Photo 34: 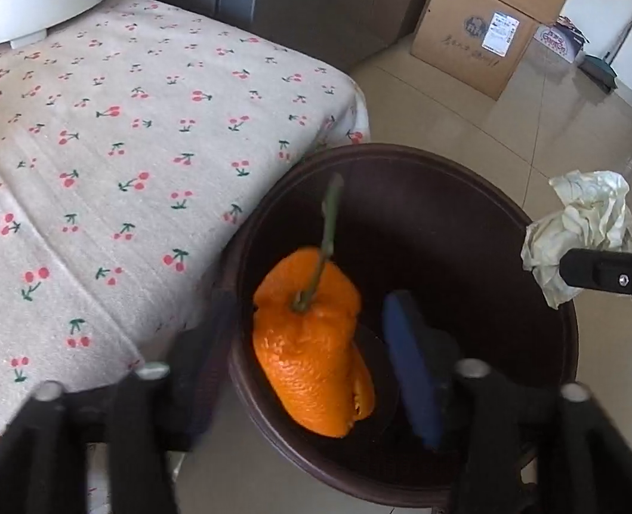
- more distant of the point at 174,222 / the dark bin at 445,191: the dark bin at 445,191
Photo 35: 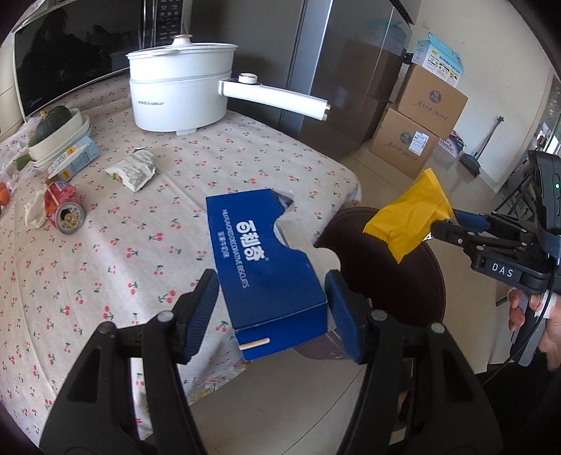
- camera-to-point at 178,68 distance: 10.6 inches
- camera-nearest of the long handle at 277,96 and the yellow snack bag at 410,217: the yellow snack bag
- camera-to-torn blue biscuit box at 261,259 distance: 4.2 inches
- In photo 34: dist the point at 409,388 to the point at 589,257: 4.4 inches
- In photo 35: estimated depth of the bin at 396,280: 15.1 inches
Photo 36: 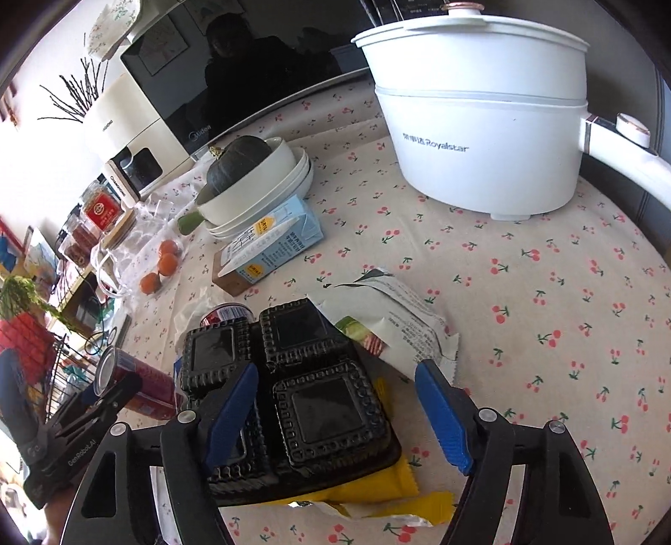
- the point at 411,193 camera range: 10.5 inches
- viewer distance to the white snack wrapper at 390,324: 5.1 inches
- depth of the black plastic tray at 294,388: 4.5 inches
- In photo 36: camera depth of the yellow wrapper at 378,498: 3.8 inches
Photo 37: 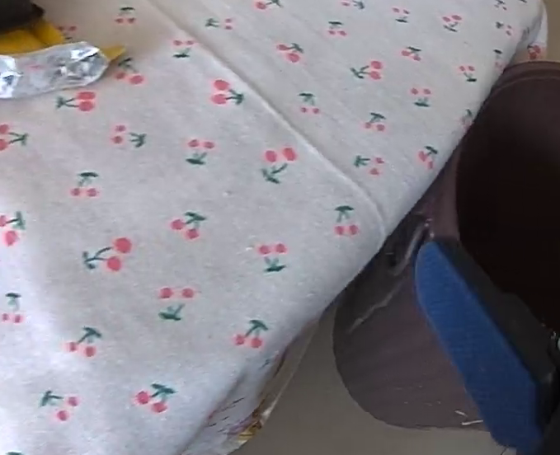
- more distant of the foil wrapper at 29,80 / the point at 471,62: the point at 471,62
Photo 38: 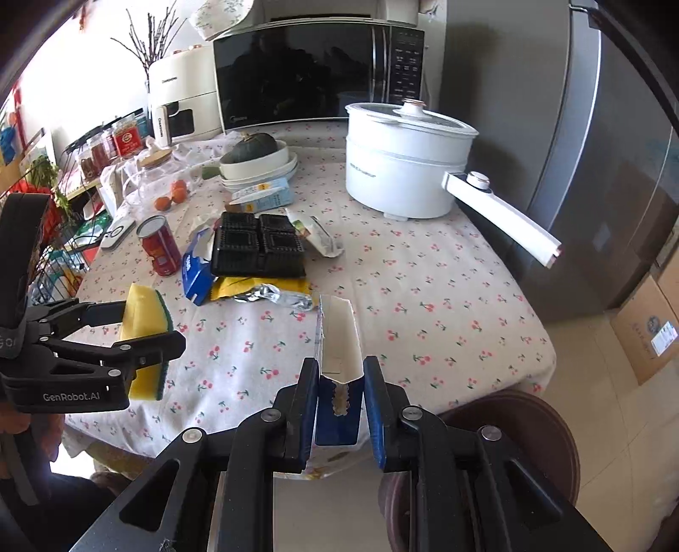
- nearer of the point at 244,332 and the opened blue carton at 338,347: the opened blue carton at 338,347
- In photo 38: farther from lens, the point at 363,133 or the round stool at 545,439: the point at 363,133
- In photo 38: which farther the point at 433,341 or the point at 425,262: the point at 425,262
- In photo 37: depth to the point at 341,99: 9.1 inches
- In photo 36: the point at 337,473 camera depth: 3.8 inches
